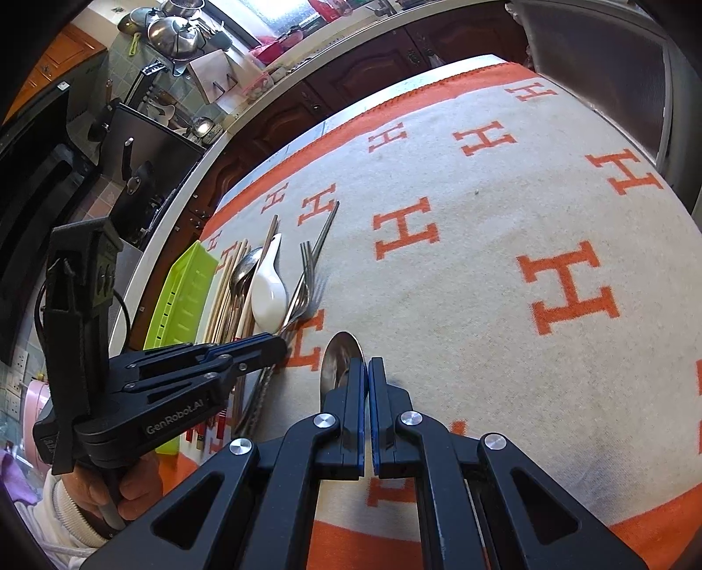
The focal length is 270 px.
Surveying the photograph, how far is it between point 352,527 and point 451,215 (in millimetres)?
200

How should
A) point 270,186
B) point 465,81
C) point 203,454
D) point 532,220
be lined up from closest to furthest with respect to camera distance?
point 532,220 → point 203,454 → point 465,81 → point 270,186

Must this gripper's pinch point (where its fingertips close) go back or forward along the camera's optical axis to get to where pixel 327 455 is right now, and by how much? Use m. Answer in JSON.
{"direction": "back", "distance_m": 0.060}

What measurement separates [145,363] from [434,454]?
6.74 inches

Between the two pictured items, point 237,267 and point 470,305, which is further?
point 237,267

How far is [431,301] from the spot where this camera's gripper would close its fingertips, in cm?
5.5

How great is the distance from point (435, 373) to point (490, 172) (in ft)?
0.474

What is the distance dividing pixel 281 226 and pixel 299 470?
0.911 ft

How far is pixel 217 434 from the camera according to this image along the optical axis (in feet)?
0.659

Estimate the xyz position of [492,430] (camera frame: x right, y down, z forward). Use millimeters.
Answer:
(58, 58, 101)

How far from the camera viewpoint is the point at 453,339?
132 millimetres

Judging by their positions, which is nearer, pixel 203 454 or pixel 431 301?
pixel 431 301

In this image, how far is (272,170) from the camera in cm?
42.2

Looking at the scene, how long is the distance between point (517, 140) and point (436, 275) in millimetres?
140

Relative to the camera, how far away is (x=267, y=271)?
8.98 inches

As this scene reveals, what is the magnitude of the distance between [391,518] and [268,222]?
1.080 ft

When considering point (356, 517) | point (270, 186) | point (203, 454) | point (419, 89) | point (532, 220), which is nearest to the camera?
point (356, 517)

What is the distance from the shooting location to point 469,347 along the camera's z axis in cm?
12.5

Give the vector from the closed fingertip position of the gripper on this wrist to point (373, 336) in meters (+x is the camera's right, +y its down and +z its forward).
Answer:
(0.005, -0.016, 0.031)

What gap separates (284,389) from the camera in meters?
0.180

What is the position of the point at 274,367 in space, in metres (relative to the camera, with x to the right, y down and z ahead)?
(-0.068, 0.051, 0.195)

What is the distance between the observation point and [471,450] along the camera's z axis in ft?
0.223

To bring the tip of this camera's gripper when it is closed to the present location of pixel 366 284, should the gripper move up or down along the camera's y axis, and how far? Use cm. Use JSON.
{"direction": "up", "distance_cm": 4.8}

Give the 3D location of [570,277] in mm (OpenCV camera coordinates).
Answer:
(106, -12, 107)

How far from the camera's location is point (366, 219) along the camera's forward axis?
211 millimetres

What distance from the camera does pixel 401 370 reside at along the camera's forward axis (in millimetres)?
140

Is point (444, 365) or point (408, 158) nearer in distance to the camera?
point (444, 365)
